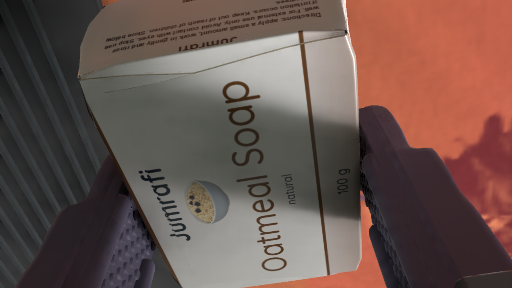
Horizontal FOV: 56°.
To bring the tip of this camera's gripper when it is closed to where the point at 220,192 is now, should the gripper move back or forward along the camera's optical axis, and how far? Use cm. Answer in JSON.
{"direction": "back", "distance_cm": 2.8}

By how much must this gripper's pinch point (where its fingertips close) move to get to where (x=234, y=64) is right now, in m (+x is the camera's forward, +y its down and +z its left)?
(-0.054, -0.023, 0.003)

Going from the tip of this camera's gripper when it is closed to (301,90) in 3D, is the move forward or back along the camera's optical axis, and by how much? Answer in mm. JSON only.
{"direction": "back", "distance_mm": 49}

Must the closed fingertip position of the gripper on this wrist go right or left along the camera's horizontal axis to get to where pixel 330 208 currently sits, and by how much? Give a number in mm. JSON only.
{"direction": "right", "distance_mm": 22}

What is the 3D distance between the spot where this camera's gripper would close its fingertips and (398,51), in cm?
11.4

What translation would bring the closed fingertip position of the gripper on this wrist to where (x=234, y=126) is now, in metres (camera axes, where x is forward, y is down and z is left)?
(-0.043, -0.011, 0.004)

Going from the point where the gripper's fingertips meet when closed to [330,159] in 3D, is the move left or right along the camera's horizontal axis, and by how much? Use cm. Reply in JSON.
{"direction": "right", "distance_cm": 2.0}

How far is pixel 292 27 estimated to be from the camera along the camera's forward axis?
97 mm

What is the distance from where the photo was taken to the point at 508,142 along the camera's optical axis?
27.6 centimetres

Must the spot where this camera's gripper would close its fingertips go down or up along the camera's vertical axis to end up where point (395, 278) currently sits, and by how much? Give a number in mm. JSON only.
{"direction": "down", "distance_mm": 24}

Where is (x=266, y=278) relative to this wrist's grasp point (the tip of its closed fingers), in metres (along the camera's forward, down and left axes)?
(0.000, 0.036, -0.005)

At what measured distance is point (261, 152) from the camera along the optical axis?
11.6 centimetres

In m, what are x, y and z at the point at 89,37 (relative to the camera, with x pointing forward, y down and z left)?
(0.108, -0.024, 0.037)

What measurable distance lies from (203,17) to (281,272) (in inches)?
3.33

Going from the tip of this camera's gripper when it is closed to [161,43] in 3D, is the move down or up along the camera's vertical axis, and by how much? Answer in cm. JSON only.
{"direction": "up", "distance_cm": 2.8}

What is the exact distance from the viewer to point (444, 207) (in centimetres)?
9.5

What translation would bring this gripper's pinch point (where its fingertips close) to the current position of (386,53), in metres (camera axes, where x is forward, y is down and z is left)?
(0.077, -0.050, -0.063)

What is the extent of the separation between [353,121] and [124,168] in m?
0.056

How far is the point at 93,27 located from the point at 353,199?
0.257ft

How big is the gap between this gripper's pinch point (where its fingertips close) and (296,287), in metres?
0.239
